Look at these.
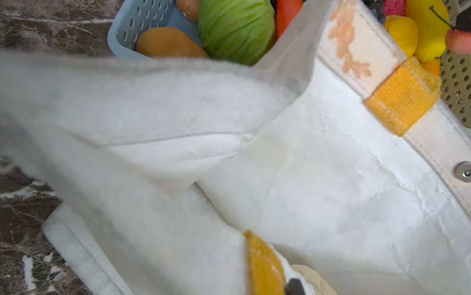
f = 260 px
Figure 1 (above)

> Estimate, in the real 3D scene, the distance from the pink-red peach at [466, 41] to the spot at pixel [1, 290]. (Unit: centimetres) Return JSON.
{"answer_cm": 49.2}
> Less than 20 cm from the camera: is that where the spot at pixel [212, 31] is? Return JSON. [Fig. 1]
{"answer": false}
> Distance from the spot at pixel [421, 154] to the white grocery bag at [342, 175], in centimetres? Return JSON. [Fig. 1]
{"answer_cm": 6.0}
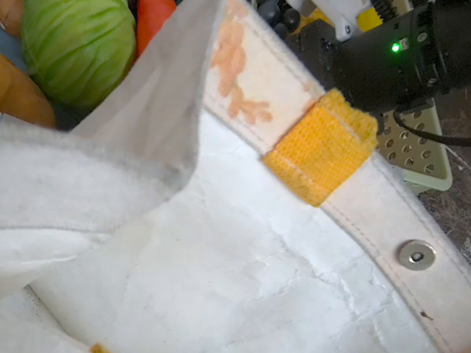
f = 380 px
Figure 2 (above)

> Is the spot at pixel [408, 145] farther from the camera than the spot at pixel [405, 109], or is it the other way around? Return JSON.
{"answer": "spot at pixel [408, 145]"}
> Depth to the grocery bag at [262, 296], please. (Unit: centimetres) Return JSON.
{"answer_cm": 22.5}
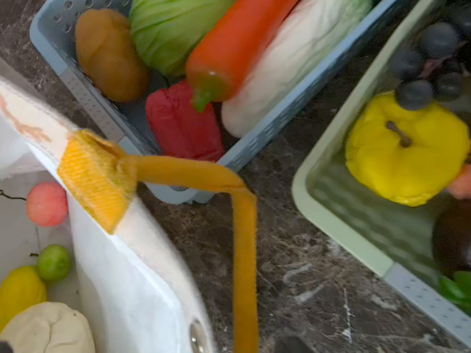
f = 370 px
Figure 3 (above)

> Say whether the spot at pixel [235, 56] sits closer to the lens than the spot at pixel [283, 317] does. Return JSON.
{"answer": true}
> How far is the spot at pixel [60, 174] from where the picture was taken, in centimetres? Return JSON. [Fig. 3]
{"answer_cm": 14.6}
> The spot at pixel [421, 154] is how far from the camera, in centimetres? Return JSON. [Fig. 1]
{"answer_cm": 16.3}
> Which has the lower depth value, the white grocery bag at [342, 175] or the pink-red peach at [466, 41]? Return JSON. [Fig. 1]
{"answer": "white grocery bag"}
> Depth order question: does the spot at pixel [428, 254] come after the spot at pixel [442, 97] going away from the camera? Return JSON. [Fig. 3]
{"answer": true}
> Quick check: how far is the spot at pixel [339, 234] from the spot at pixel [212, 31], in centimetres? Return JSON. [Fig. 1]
{"answer_cm": 22.2}
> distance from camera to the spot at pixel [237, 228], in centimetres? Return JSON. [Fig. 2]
{"answer_cm": 19.0}
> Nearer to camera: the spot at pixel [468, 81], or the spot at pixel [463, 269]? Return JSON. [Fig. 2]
{"answer": "spot at pixel [463, 269]"}
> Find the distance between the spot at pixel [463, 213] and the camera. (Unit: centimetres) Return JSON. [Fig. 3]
{"answer_cm": 26.4}
